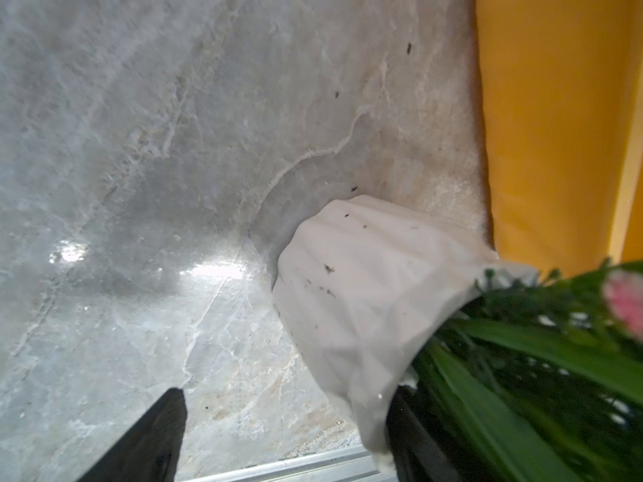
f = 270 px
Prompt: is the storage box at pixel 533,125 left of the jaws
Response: no

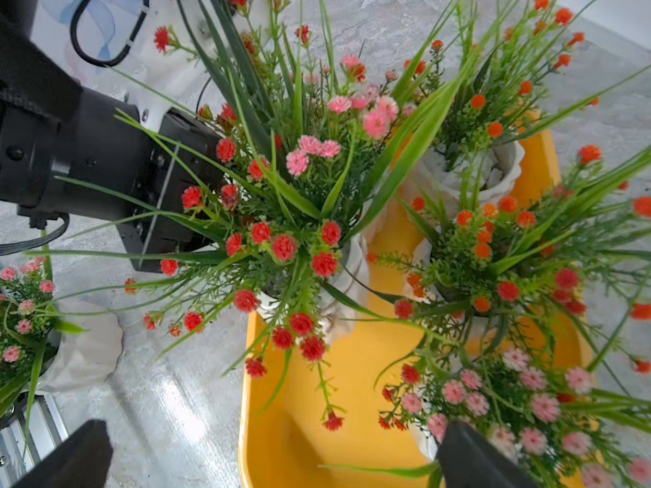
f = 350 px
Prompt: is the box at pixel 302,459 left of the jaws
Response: no

